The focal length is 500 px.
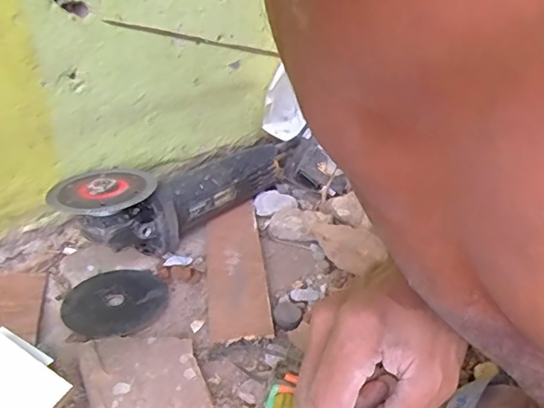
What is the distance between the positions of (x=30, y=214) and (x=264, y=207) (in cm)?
25.9

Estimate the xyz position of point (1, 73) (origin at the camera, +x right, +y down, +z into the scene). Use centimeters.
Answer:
(-23.5, -11.3, 45.9)

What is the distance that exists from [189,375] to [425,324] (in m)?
0.24

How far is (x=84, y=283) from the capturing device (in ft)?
1.70

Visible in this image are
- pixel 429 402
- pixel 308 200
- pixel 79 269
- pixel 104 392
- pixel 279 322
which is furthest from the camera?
pixel 308 200

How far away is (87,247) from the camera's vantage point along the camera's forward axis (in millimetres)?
563

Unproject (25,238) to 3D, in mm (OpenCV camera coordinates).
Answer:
(-260, 37, 545)

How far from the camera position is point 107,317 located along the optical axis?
18.74 inches

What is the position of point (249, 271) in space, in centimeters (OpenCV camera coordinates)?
(-2.4, 7.2, 53.6)

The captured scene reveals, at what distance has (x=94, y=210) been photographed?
0.46 meters

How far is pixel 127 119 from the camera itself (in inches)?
22.06

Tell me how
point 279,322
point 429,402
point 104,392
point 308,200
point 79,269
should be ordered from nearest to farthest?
1. point 429,402
2. point 104,392
3. point 279,322
4. point 79,269
5. point 308,200

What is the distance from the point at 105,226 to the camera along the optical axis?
0.49m

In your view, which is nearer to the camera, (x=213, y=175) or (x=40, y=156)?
(x=40, y=156)

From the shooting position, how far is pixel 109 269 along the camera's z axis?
541 mm

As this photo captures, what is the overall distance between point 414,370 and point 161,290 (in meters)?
0.32

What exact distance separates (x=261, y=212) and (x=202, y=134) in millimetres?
124

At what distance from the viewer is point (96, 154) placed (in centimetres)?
55.7

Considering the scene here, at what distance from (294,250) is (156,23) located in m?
0.28

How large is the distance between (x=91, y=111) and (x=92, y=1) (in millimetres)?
105

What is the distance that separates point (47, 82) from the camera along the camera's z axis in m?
0.49

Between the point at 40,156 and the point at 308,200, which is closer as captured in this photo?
the point at 40,156

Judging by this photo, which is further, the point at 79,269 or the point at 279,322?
the point at 79,269
